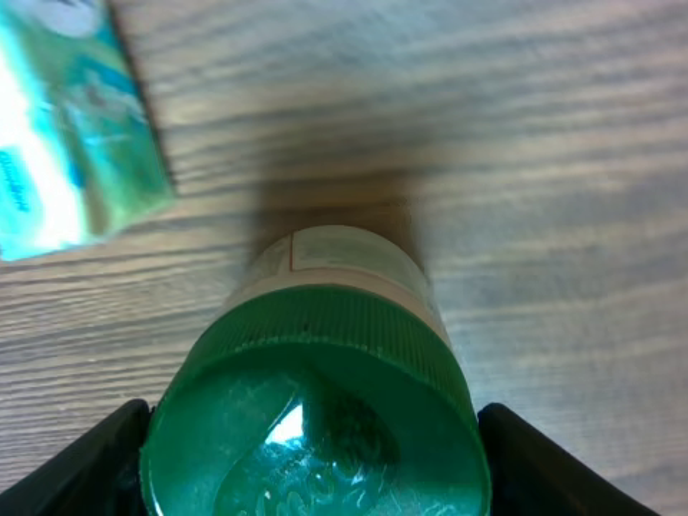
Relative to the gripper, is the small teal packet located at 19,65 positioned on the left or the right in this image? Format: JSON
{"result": "left"}
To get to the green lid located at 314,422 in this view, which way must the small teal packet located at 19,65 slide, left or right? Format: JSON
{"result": "right"}
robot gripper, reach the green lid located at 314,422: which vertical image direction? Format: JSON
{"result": "up"}
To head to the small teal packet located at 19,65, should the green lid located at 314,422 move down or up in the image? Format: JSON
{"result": "up"}
